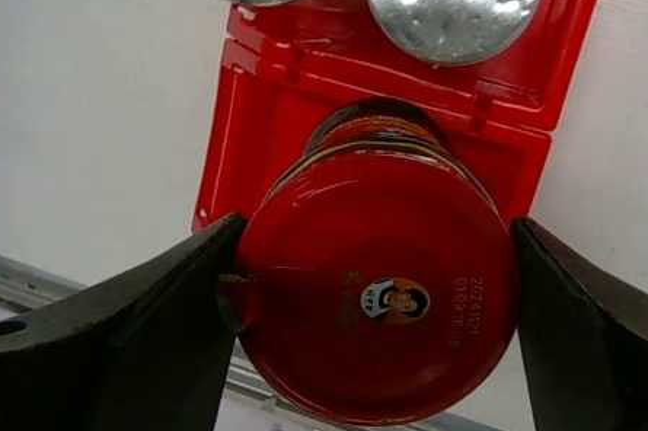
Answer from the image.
Q: Width across the red cap, please. No need to be exact.
A: 0.06 m
Q: Depth to the red cap, please. No need to be exact.
A: 0.12 m
